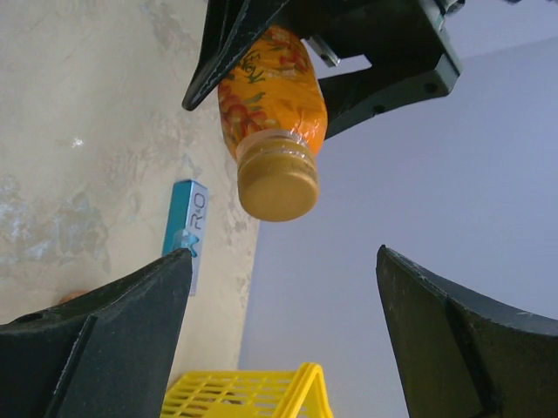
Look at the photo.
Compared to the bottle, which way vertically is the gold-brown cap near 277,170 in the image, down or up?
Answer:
down
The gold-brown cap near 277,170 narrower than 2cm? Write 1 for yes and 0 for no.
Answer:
0
